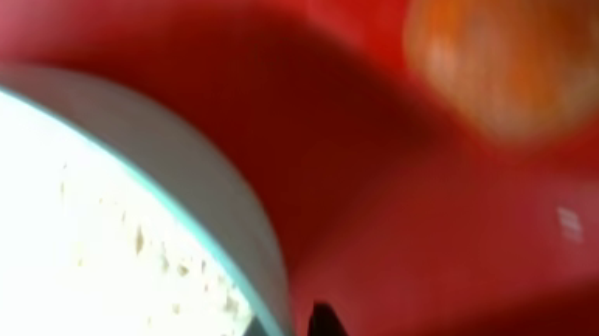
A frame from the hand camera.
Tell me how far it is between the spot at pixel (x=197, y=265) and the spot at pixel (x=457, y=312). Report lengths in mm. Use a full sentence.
A string stretched from the spot at pixel (x=197, y=265) to the spot at pixel (x=457, y=312) would measure 73 mm.
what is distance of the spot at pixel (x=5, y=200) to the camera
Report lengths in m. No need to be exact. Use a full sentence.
From the lens, the spot at pixel (x=5, y=200) is about 0.11 m away.
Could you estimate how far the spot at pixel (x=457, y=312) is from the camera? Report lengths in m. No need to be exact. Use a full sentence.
In this image, the depth of the spot at pixel (x=457, y=312) is roughly 0.14 m.
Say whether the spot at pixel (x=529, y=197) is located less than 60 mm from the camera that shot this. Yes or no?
No
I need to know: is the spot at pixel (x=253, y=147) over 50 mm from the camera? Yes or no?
Yes
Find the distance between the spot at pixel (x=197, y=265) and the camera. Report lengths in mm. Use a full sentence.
In this image, the depth of the spot at pixel (x=197, y=265) is roughly 117 mm.
